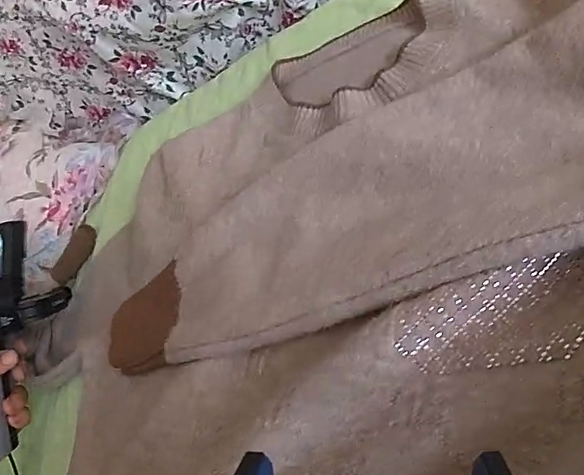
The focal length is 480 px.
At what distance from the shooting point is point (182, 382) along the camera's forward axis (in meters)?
0.278

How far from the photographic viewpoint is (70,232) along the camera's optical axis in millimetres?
603

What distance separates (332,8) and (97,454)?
0.425 metres

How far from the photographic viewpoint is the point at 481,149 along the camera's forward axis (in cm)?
22.7

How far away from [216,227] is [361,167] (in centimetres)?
11.8

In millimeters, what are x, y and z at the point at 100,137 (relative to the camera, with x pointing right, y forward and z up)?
(-281, 656, 155)

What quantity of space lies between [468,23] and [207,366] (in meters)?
0.266

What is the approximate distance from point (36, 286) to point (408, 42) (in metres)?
0.533

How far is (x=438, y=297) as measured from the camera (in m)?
0.187

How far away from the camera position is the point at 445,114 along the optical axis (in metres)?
0.255

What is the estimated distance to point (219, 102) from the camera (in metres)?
0.479

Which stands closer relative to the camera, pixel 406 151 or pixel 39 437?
pixel 406 151

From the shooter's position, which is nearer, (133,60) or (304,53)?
(304,53)

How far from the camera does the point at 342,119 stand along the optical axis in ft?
1.030

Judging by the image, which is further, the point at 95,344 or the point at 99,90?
the point at 99,90

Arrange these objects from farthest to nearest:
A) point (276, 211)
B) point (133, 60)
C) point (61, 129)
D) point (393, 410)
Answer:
point (61, 129) → point (133, 60) → point (276, 211) → point (393, 410)

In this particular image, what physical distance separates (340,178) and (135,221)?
0.252 metres

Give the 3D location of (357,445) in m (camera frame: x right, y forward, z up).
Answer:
(0.024, 0.171, -0.080)

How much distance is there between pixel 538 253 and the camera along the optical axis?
16.3cm

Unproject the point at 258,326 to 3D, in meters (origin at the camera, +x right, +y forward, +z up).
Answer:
(-0.018, 0.252, -0.047)

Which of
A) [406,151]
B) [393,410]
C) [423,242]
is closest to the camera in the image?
[393,410]

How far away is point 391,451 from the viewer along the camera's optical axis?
161 mm

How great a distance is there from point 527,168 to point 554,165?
1.4 centimetres
